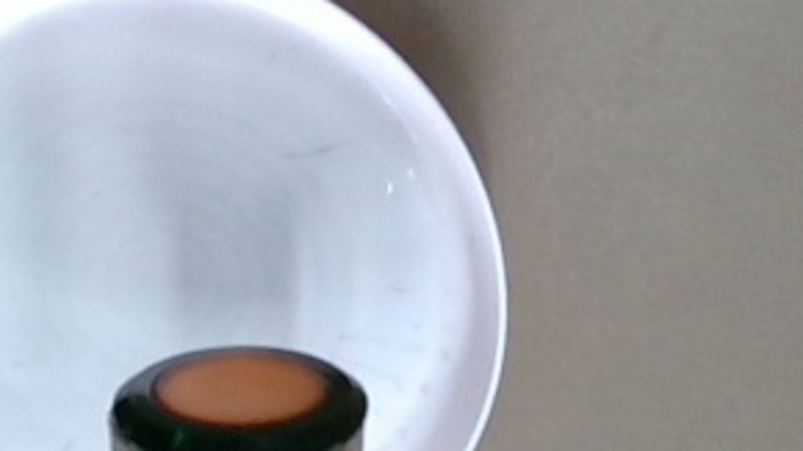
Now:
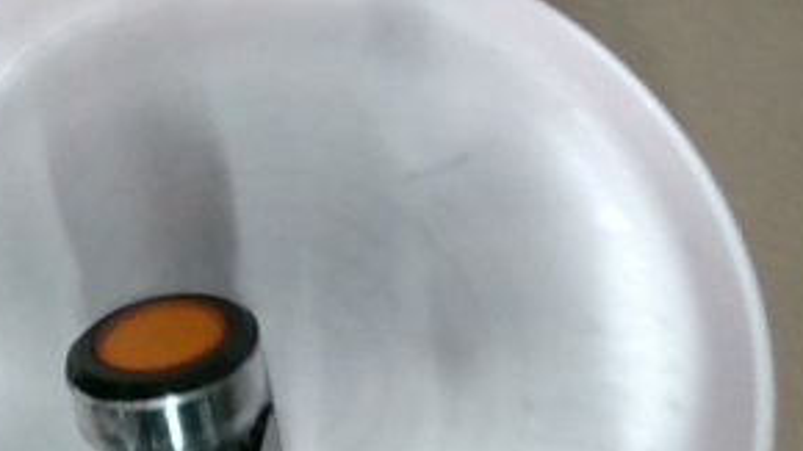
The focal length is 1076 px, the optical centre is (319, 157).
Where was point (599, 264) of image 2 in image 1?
[409, 244]
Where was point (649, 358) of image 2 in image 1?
[432, 318]
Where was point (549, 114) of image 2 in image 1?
[391, 131]
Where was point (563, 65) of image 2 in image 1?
[403, 99]
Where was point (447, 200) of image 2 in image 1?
[310, 178]
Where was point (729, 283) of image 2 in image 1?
[490, 273]
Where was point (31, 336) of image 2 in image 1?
out of view
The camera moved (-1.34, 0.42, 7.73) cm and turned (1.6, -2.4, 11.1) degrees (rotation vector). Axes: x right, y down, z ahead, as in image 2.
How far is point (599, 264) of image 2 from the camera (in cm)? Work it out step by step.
Same point in image 1: (409, 244)
Lens distortion: small
Corrected for the turn = (409, 244) rotated by (-1.6, 2.4, -11.1) degrees = (473, 251)
Parallax in x = 473 - 599 = -126 px
Pixels from centre = 473 - 319 = 154 px
Depth = (focal length * move right - pixels from centre * move ahead) / parallax = (1076 * (-1.34) - 154 * 7.73) / (-126) = (-1441.84 - 1190.42) / (-126) = -2632.26 / (-126) = 20.9 cm
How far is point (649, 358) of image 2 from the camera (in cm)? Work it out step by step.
Same point in image 1: (432, 318)
Lens distortion: small
Corrected for the turn = (432, 318) rotated by (-1.6, 2.4, -11.1) degrees = (510, 320)
Parallax in x = 510 - 649 = -139 px
Pixels from centre = 510 - 319 = 191 px
Depth = (focal length * move right - pixels from centre * move ahead) / parallax = (1076 * (-1.34) - 191 * 7.73) / (-139) = (-1441.84 - 1476.43) / (-139) = -2918.27 / (-139) = 21.0 cm
